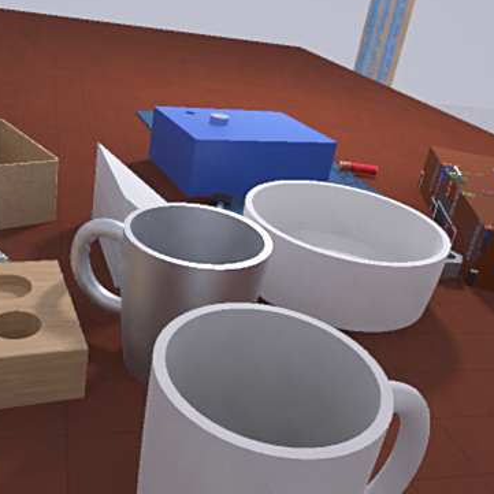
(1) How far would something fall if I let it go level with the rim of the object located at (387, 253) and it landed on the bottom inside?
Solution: 0.04 m.
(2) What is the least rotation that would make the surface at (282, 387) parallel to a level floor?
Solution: 89°.
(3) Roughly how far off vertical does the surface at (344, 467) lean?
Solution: 0°.
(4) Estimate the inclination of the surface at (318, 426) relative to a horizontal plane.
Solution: 89°.
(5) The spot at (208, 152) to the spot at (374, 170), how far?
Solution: 0.25 m.
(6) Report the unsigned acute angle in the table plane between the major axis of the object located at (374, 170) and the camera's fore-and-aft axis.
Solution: 81°.
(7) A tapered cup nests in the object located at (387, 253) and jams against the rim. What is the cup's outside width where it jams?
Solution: 0.13 m.
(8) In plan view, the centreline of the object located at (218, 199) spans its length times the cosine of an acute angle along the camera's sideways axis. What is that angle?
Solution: 85°.
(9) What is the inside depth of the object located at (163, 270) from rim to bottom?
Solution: 0.07 m.
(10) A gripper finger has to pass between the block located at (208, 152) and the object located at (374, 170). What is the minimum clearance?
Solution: 0.07 m.
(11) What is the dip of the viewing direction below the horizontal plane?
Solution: 25°.
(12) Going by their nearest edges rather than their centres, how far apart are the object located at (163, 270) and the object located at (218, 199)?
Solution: 0.17 m.
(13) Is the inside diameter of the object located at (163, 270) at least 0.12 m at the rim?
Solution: No.
